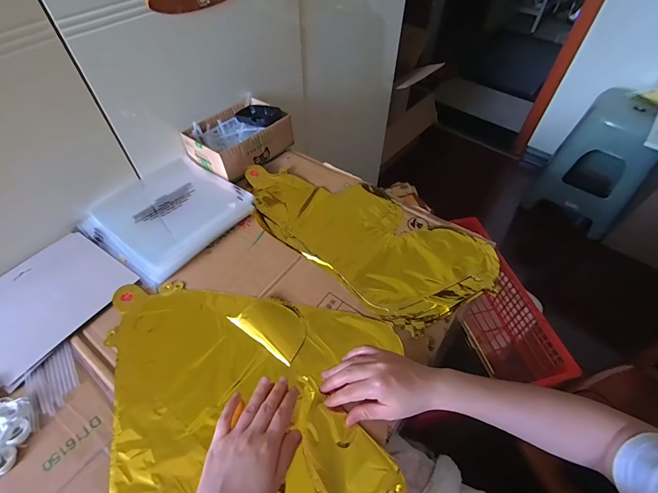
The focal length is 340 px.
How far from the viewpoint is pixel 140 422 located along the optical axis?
1.311 ft

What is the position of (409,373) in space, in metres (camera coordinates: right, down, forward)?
(0.096, 0.151, 0.400)

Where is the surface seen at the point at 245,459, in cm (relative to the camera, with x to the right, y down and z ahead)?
(-8.4, 21.4, 34.0)

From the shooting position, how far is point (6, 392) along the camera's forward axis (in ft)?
1.36

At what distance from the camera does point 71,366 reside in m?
0.44

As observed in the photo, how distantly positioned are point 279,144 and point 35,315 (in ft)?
1.62

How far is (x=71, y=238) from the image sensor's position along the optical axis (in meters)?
0.57

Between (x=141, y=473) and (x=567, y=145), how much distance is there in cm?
206.9

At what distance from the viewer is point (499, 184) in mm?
1932

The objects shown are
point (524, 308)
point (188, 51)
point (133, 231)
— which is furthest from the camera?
point (524, 308)

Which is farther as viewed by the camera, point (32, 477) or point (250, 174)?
point (250, 174)

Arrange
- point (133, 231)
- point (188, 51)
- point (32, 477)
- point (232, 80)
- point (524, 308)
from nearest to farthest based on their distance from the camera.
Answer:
point (32, 477) → point (133, 231) → point (188, 51) → point (232, 80) → point (524, 308)

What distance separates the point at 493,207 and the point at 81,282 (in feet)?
6.76

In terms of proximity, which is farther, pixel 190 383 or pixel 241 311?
pixel 241 311

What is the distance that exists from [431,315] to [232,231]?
1.158 feet

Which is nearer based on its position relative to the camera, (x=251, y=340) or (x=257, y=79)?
(x=251, y=340)

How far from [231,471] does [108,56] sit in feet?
2.08

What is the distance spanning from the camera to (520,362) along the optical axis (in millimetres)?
900

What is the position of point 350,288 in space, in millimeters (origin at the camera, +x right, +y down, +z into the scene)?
(33, 65, 519)

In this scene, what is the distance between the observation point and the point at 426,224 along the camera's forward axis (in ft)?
1.99

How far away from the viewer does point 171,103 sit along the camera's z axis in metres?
0.67

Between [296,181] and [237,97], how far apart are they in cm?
28.0

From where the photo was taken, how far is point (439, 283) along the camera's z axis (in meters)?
0.53
